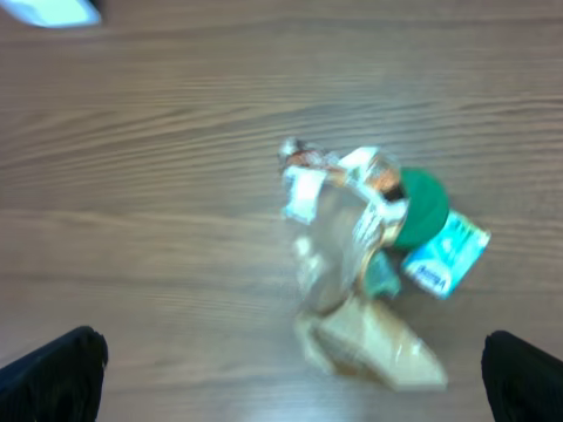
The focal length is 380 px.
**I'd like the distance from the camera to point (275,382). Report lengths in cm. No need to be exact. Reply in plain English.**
Point (275,382) appears at a camera distance of 40cm.

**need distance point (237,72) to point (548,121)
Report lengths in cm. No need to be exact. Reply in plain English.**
The distance of point (237,72) from point (548,121) is about 33cm.

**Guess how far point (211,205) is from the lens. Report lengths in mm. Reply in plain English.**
Seen from the camera, point (211,205) lies at a depth of 422mm.

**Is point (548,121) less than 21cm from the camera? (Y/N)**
N

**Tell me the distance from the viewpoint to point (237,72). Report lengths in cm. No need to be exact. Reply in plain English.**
Relative to the camera, point (237,72) sits at a depth of 42cm.

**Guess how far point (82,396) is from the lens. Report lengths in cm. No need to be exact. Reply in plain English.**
The z-distance from the camera to point (82,396) is 9cm.

